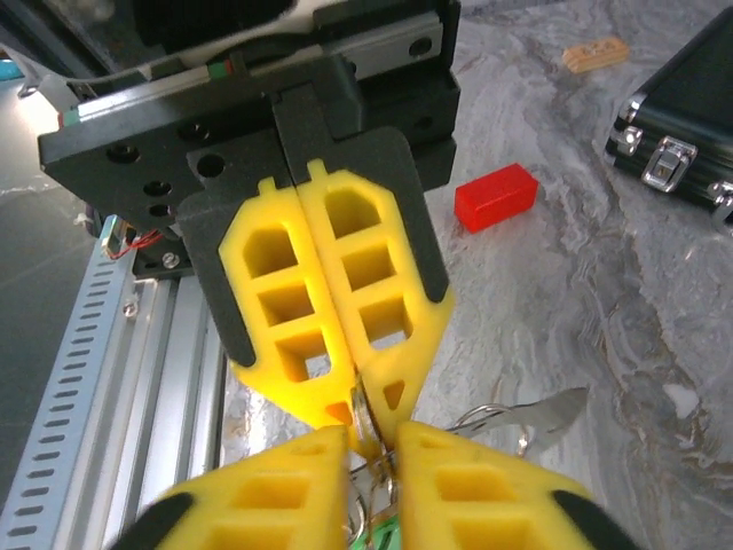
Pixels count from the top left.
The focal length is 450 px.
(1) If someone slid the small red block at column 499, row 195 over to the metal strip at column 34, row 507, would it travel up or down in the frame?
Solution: down
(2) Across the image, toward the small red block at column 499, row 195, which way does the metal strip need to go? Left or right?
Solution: right
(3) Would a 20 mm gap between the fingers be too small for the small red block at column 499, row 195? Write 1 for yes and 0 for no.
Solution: 1
